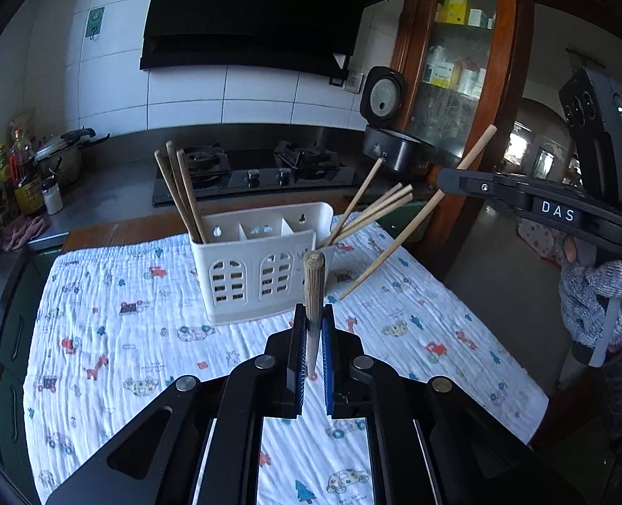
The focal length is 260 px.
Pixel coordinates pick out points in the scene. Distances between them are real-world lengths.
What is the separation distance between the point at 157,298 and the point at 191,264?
97 millimetres

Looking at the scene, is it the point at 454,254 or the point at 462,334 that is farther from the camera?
the point at 454,254

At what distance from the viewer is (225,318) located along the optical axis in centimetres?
33.7

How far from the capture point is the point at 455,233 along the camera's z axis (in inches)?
43.29

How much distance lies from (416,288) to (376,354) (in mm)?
191

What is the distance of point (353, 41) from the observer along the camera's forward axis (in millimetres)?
845

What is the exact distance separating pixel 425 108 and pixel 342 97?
432 millimetres

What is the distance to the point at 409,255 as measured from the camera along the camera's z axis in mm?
558

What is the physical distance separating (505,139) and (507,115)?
12.7cm

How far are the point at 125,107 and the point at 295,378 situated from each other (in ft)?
3.726

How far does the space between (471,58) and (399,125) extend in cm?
55.7

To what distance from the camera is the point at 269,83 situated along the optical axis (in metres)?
0.919

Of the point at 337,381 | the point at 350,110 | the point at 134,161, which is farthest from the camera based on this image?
the point at 350,110

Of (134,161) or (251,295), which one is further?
(134,161)

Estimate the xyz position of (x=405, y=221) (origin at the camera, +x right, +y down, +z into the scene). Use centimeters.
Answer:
(38.7, -12.8, 99.3)

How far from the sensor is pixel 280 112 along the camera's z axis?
103.5cm

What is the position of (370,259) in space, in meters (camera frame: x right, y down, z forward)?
(0.123, 0.015, 0.518)

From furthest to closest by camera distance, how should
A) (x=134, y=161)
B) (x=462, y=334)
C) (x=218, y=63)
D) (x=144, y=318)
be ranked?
(x=134, y=161) > (x=218, y=63) > (x=462, y=334) > (x=144, y=318)

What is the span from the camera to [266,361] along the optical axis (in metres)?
0.079

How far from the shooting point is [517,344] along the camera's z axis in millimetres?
1265

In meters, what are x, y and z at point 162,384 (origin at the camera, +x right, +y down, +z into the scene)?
(-0.182, 0.162, 0.243)

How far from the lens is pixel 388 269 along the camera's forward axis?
0.503 metres
